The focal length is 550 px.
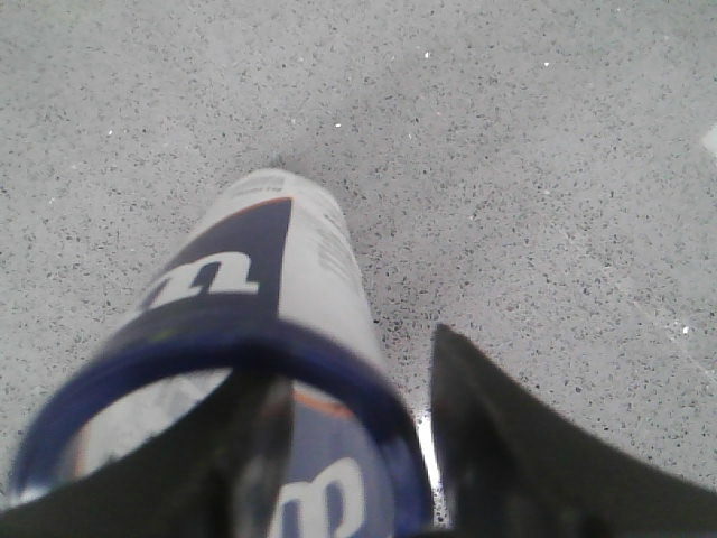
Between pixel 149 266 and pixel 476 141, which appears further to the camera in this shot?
pixel 476 141

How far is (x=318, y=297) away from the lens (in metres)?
0.123

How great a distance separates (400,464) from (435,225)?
0.743 feet

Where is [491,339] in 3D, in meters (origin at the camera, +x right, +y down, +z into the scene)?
(0.075, 0.054, 0.312)

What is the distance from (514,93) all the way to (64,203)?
10.92 inches

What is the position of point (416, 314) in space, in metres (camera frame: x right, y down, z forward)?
(0.032, 0.040, 0.313)

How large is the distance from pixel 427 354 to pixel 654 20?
0.268 meters

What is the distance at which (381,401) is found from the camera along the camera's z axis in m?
0.107

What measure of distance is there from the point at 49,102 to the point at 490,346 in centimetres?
29.5

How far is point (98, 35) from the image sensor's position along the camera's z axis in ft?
1.116

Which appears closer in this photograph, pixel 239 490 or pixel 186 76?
pixel 239 490

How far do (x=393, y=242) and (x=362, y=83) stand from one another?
103 mm

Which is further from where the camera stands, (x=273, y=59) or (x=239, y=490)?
(x=273, y=59)

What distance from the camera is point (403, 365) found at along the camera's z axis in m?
0.306

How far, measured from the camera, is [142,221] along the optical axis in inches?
12.44

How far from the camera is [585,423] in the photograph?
30.6 centimetres

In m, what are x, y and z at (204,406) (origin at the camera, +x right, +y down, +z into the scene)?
(-0.025, 0.026, 0.089)

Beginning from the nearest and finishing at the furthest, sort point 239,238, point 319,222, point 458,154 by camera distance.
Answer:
point 239,238 < point 319,222 < point 458,154

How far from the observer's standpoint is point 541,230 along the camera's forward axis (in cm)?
32.8

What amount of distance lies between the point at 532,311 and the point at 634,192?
10.0cm

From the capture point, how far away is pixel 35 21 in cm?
33.9

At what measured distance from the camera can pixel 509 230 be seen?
1.074 ft

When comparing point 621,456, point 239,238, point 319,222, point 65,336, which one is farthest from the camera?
point 65,336
